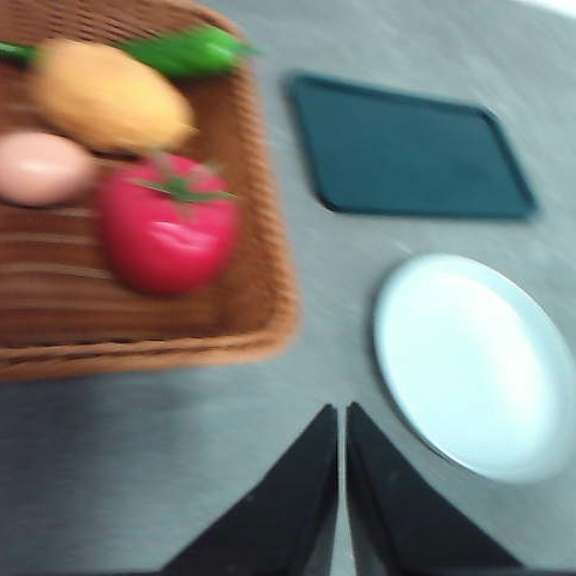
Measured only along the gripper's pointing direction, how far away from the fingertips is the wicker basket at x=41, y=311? 7.3 inches in the pointing direction.
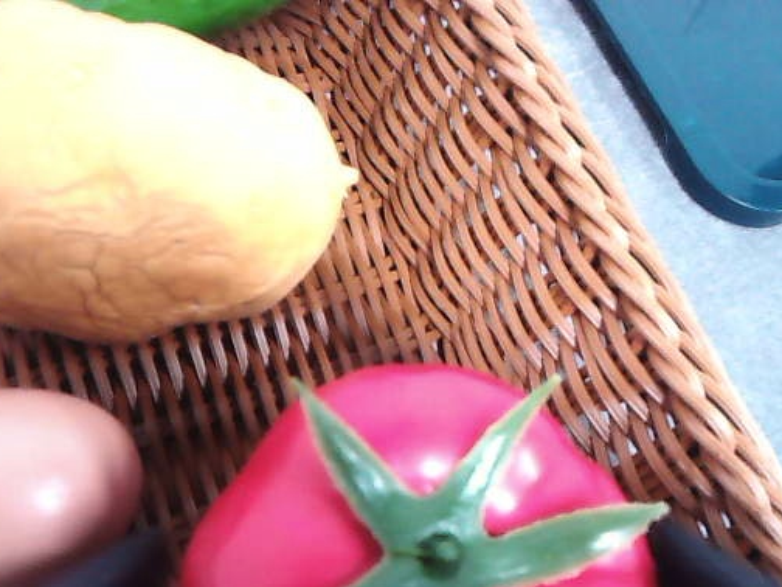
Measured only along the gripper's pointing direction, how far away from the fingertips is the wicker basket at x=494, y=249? 2.3 inches in the pointing direction.
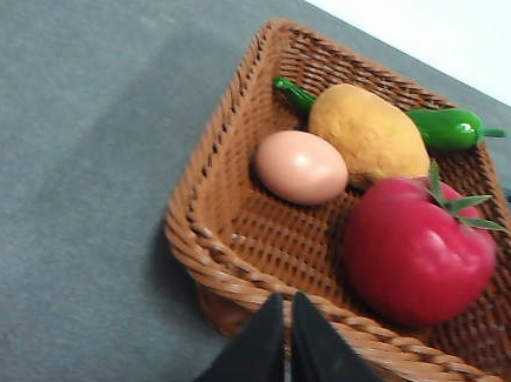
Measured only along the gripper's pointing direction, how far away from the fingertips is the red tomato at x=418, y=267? 4.7 inches in the pointing direction.
